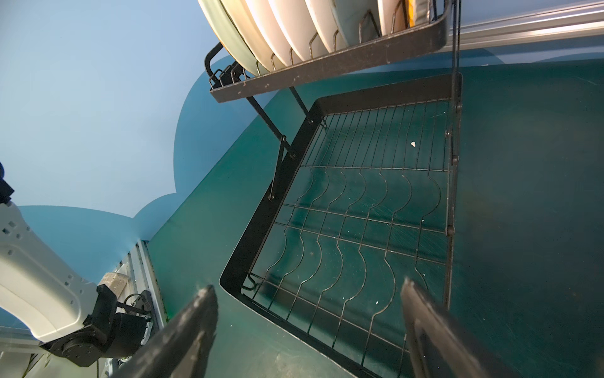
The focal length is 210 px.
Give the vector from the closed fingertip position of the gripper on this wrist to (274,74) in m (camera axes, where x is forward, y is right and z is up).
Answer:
(0.116, -0.027, 0.142)

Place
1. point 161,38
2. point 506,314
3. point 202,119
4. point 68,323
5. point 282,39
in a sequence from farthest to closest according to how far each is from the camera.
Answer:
point 202,119 > point 161,38 > point 68,323 > point 506,314 > point 282,39

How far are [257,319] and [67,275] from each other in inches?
12.12

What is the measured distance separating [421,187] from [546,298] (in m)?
0.163

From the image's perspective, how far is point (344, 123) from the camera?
1.664 feet

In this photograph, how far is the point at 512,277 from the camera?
0.228m

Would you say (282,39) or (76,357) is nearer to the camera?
(282,39)

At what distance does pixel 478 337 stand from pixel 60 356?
22.35 inches

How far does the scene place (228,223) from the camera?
508 mm

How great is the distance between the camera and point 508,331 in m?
0.208

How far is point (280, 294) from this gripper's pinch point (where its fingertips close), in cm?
28.2

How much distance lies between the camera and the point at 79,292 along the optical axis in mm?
342

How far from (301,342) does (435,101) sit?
0.437 metres

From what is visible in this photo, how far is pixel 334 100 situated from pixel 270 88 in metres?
0.289

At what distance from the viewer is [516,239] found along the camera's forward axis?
9.63 inches

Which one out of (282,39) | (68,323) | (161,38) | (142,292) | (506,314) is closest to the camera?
(282,39)

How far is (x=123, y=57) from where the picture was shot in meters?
0.547

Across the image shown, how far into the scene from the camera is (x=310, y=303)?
310 mm

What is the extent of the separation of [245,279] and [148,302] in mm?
281

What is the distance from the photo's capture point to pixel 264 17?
173 mm

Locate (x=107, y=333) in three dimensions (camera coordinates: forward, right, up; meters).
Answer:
(0.359, -0.331, -0.253)

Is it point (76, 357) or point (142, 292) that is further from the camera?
point (142, 292)

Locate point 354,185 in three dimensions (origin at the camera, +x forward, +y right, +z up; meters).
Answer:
(0.391, 0.094, -0.021)

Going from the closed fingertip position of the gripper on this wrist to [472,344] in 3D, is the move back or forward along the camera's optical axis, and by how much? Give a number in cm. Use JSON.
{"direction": "back", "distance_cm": 3.7}

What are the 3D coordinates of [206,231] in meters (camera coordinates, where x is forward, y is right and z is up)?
(0.532, -0.244, -0.136)

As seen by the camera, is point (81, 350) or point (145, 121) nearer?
point (81, 350)

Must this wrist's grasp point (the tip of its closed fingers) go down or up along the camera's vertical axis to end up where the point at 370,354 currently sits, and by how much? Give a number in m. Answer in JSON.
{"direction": "down", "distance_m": 0.147}
